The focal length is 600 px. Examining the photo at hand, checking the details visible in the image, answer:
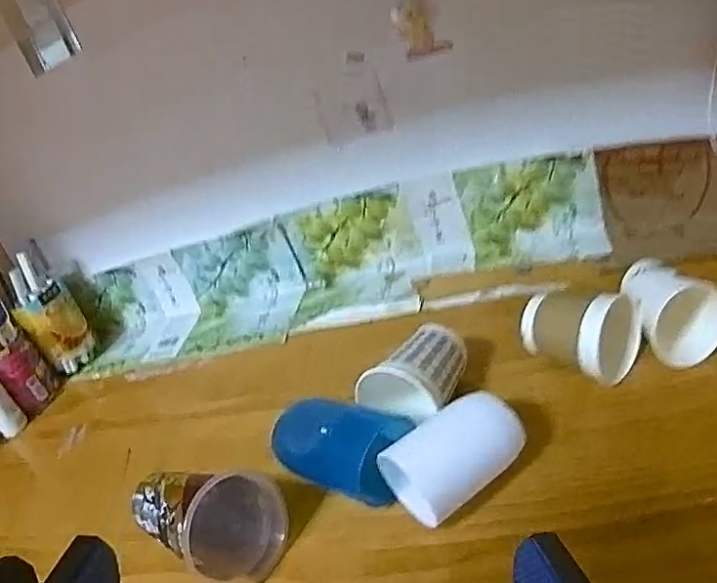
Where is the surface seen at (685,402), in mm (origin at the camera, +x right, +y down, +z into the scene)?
(255, 78, 412)

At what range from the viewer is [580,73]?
1.836 feet

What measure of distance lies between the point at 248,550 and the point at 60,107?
1.887ft

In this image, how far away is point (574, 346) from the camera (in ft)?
1.46

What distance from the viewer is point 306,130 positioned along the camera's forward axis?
0.65 meters

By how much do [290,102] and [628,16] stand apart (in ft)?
1.21

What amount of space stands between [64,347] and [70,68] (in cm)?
37.7

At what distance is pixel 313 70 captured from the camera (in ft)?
1.99

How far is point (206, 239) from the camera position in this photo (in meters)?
0.74

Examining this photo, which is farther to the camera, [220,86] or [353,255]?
[353,255]

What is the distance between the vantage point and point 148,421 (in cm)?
61.8

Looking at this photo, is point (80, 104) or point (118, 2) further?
point (80, 104)

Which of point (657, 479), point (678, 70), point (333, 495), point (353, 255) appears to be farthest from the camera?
point (353, 255)

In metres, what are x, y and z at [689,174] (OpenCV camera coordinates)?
(0.366, -0.141, 0.590)

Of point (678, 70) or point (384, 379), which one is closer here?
point (384, 379)

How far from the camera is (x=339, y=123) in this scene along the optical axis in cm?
63.6

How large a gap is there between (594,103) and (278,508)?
0.50m

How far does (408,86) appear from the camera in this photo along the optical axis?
1.977 feet

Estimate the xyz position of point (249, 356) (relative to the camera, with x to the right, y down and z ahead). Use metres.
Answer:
(-0.122, 0.073, 0.663)

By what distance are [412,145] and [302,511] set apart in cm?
39.5

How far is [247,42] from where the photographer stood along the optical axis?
1.962ft

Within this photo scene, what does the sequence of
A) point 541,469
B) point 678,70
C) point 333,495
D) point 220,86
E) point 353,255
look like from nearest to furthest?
point 541,469 → point 333,495 → point 678,70 → point 220,86 → point 353,255

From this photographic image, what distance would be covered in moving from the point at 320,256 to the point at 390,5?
31.2 centimetres
